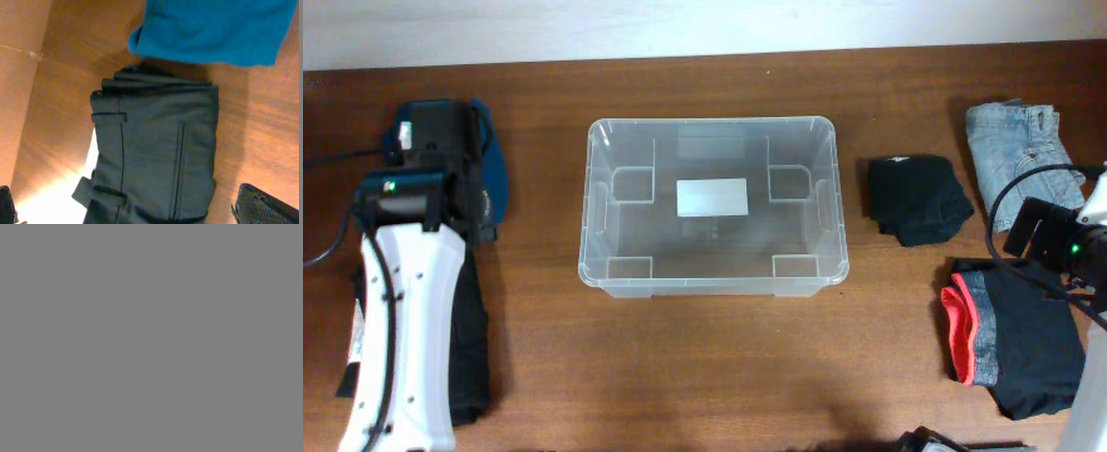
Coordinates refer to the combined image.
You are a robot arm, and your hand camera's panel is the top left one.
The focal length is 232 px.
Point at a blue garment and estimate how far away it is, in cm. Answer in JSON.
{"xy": [219, 23], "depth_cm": 28.2}
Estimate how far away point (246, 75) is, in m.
0.301
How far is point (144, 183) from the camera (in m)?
0.316
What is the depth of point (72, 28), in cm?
47.4
